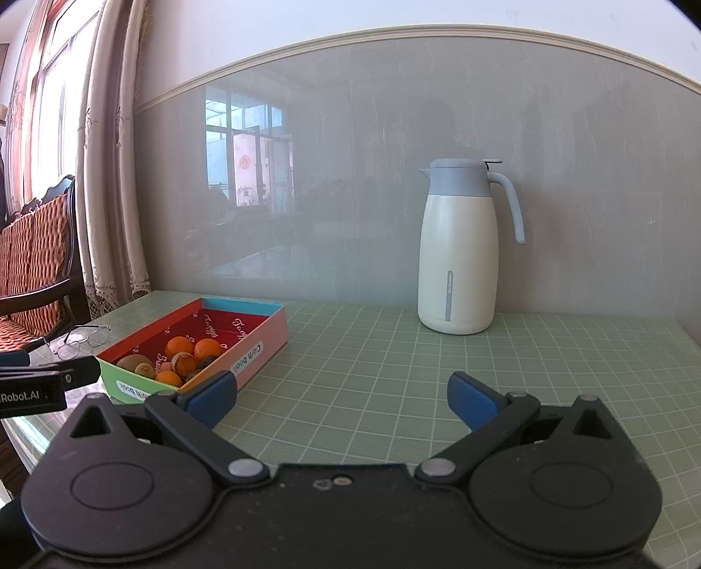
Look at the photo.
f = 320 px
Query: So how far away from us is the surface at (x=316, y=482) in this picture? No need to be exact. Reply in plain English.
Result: It's 0.05 m away.
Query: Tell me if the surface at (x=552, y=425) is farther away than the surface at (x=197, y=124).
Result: nope
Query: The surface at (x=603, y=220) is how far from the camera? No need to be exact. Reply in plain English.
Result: Somewhere near 0.46 m.
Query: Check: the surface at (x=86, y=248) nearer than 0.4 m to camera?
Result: nope
